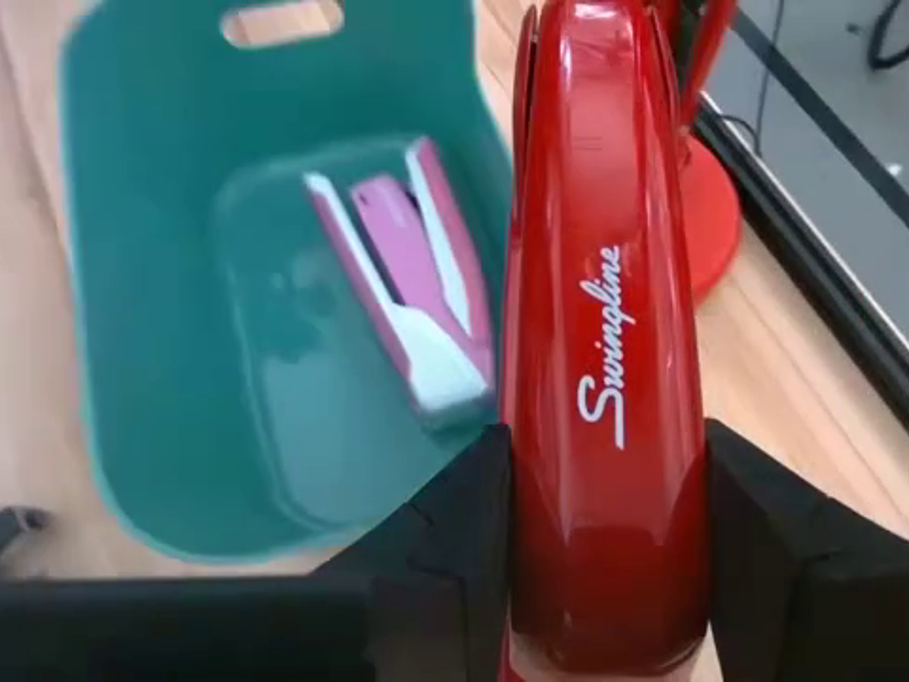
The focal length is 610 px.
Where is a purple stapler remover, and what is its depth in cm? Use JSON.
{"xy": [413, 268], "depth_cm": 32.7}
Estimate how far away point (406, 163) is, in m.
0.386
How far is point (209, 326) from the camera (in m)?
0.323
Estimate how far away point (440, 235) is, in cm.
33.8
